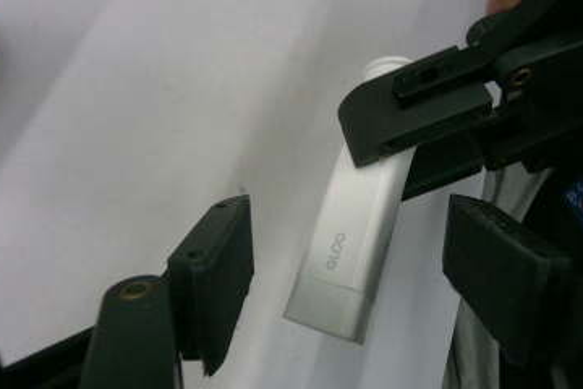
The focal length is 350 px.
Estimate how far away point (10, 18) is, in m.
0.19
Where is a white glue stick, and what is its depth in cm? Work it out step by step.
Pixel: (353, 250)
Edges: (322, 331), (367, 166)
Size in pixels = √((367 − 322)² + (331 − 166)²) = 171 px
True size ≈ 4.6 cm
Depth = focal length × true size / size in pixels = 350 × 4.6 / 171 = 9.4 cm
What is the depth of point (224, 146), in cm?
18.7
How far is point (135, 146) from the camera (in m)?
0.18
